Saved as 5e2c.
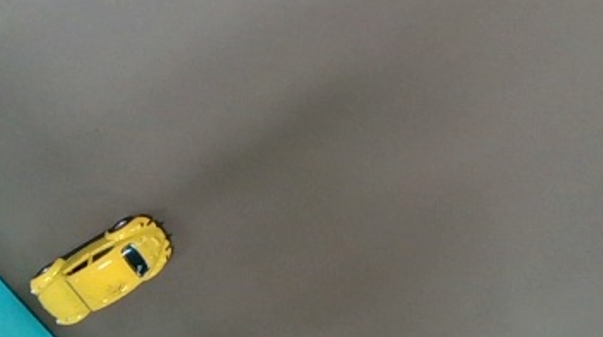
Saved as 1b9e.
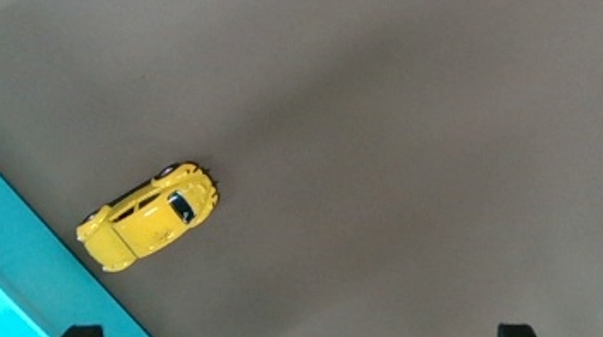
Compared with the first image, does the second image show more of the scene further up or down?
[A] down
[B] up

[A] down

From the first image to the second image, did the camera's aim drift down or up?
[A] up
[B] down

[B] down

